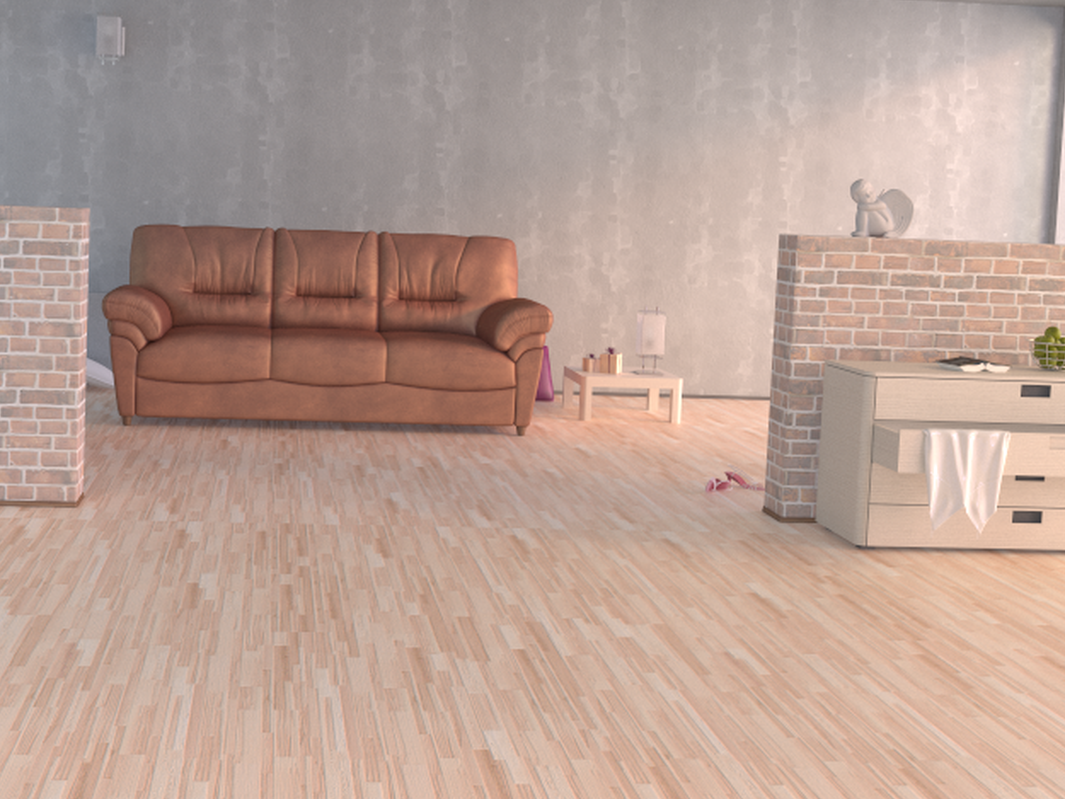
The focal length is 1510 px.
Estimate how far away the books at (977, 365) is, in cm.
529.0
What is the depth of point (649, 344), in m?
8.226
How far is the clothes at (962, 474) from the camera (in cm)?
492.9
